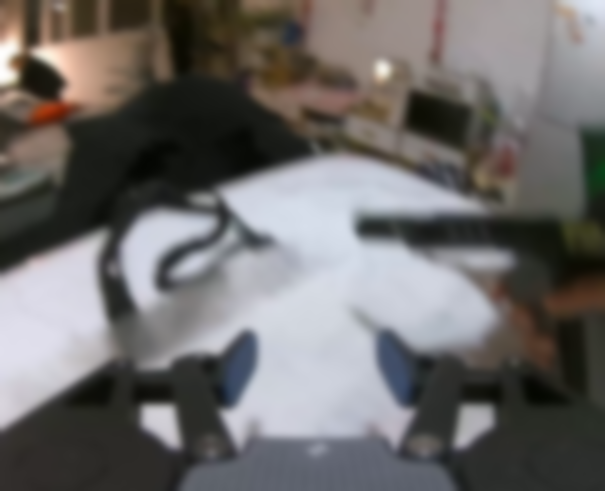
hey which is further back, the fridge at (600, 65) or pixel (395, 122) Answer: pixel (395, 122)
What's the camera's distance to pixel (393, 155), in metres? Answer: 2.31 m
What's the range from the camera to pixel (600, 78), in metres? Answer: 1.00 m
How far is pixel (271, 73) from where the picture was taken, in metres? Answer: 3.06 m
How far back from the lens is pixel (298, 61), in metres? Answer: 2.99 m
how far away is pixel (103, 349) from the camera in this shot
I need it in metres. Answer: 0.21 m
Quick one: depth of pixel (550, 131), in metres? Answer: 1.28 m
